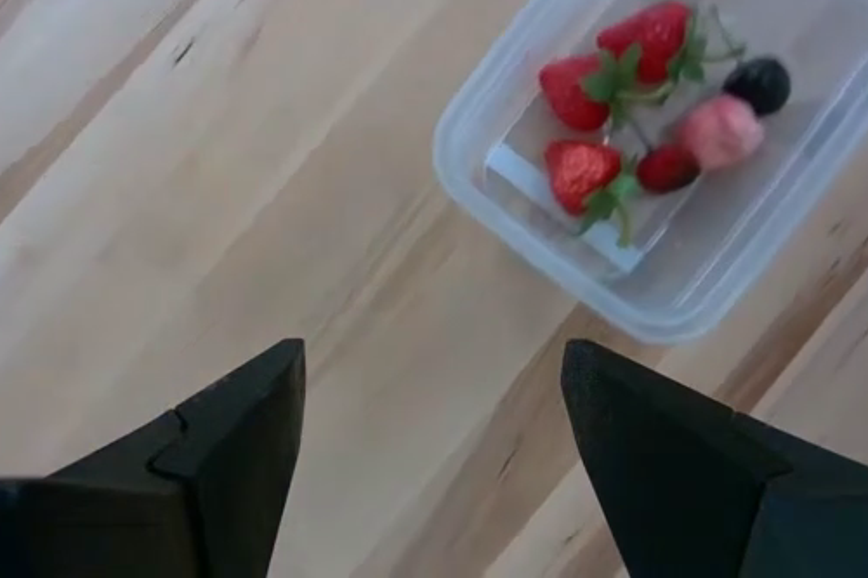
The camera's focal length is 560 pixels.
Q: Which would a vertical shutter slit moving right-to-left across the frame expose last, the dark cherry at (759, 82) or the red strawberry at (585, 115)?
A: The red strawberry
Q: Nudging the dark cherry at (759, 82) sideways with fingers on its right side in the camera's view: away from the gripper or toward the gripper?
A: Toward the gripper
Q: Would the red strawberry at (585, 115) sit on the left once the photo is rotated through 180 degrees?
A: Yes
